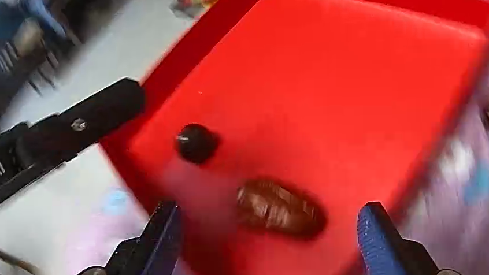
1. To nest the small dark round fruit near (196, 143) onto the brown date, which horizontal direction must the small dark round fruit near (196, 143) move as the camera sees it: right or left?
right
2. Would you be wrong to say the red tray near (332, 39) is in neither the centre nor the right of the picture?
yes
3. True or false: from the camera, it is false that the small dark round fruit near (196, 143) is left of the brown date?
false
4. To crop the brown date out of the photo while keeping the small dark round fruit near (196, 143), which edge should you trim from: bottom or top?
bottom
